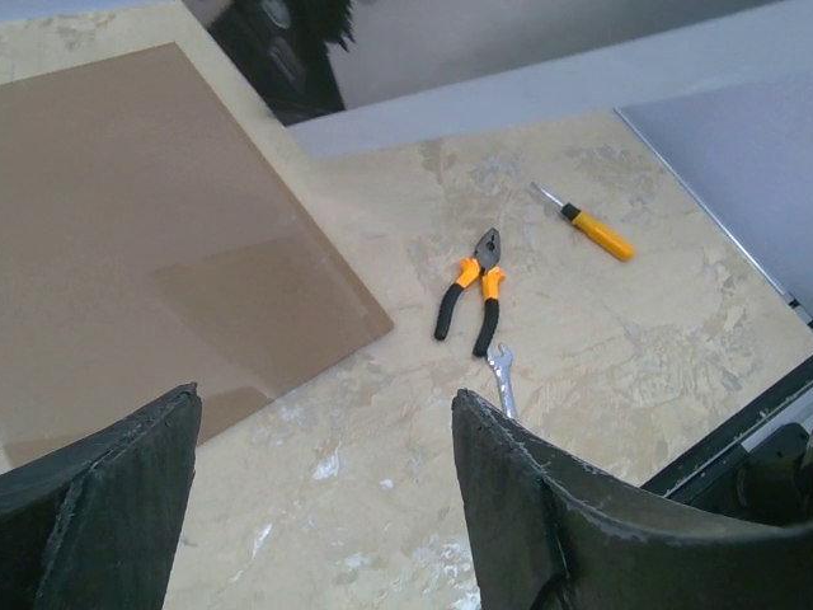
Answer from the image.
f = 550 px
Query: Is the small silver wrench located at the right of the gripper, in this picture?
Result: yes
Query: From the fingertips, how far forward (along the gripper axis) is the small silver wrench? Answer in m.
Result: 0.211m
